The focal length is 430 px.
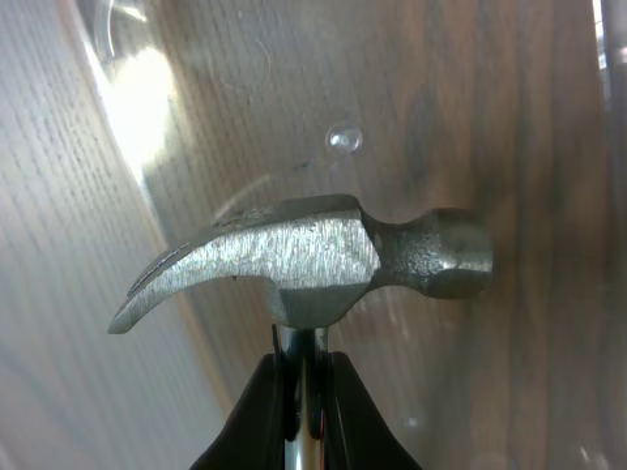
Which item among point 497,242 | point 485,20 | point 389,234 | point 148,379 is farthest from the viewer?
point 148,379

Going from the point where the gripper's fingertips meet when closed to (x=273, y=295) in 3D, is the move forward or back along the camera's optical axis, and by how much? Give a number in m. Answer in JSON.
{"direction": "back", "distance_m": 0.019}

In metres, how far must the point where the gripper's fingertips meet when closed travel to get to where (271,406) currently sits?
0.025

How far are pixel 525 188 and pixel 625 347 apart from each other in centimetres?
7.5

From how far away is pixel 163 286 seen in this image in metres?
0.081

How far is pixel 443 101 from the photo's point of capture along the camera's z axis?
140 mm

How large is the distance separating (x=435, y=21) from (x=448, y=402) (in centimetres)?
14.5

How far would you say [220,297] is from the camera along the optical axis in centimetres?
17.3

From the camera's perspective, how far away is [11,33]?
5.75 inches

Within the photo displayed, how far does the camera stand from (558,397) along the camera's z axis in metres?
0.172

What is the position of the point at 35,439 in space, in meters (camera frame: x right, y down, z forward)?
(-0.142, 0.105, 0.211)

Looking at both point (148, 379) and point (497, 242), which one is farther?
point (148, 379)

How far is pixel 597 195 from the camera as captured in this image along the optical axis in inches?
5.73

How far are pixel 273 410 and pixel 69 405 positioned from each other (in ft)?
0.592

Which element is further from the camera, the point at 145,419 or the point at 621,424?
the point at 145,419

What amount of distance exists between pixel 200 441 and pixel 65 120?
154 millimetres

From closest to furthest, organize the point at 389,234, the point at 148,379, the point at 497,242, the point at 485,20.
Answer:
the point at 389,234 < the point at 485,20 < the point at 497,242 < the point at 148,379

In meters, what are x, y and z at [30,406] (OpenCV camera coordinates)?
(-0.140, 0.085, 0.204)

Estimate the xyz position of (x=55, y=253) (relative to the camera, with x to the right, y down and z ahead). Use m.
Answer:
(-0.109, 0.008, 0.174)

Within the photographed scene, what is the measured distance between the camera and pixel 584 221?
0.488 ft

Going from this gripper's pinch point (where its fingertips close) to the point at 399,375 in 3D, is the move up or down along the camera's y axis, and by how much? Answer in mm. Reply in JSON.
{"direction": "down", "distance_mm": 24}

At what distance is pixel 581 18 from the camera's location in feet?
0.424

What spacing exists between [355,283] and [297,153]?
0.283 feet

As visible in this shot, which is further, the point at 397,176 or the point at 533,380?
the point at 533,380

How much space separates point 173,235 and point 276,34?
8.4 cm

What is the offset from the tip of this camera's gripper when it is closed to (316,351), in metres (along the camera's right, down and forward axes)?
(0.004, -0.012, -0.012)

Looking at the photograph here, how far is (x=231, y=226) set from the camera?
7.4cm
